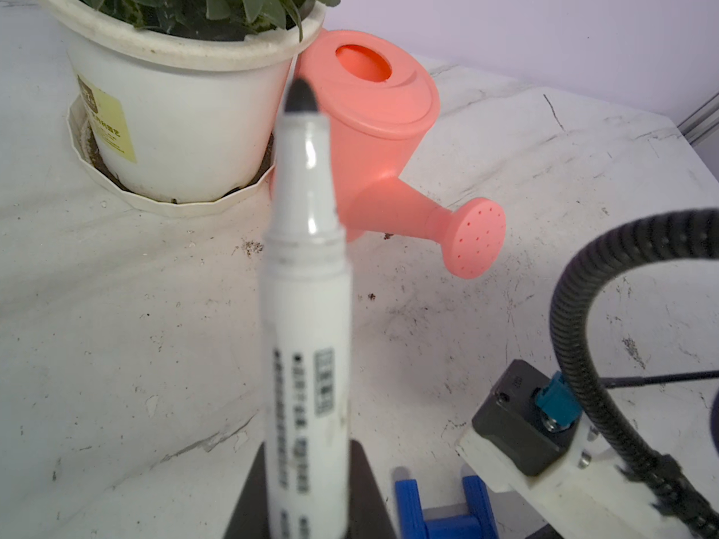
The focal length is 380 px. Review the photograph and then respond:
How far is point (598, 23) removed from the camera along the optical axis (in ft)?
1.760

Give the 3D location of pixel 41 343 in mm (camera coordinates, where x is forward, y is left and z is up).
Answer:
(210, 189, -41)

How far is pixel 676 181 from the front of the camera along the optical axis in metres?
0.595

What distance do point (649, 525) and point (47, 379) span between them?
0.294 metres

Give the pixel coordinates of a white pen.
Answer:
(303, 324)

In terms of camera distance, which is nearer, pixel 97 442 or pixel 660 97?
pixel 97 442

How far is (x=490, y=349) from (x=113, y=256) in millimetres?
294

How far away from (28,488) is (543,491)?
0.242 metres

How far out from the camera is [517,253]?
40.2 cm

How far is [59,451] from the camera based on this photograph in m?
0.193

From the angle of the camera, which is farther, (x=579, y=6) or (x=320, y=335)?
(x=579, y=6)

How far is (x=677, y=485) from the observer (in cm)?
14.9

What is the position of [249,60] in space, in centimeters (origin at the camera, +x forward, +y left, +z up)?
(17.8, 5.4, 9.6)

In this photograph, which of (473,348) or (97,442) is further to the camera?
(473,348)

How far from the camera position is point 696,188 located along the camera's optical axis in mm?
606

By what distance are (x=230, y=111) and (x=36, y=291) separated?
161 mm

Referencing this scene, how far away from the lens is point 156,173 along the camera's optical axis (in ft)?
0.807

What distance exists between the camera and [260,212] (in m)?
0.310
